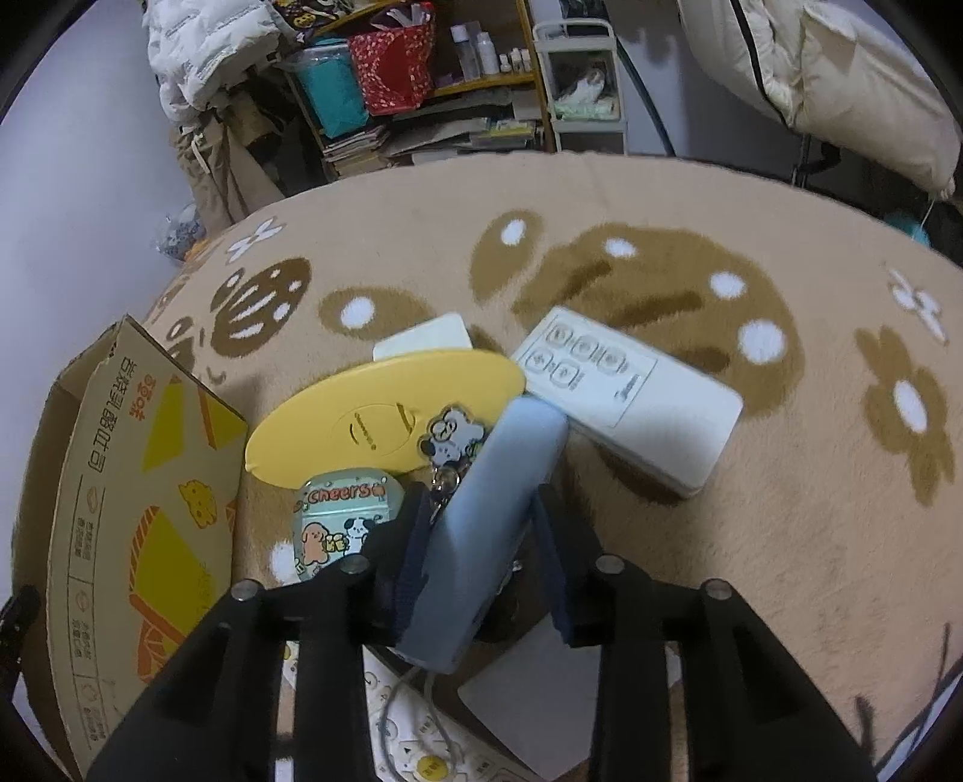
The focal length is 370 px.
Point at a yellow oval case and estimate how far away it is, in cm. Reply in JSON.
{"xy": [366, 416], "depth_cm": 16.0}
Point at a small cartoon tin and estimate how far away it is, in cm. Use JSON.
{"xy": [336, 509], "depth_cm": 14.2}
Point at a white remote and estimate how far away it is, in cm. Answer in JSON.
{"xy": [670, 419], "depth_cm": 13.7}
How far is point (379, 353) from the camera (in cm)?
18.5
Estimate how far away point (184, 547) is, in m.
0.127
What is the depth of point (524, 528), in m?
0.120
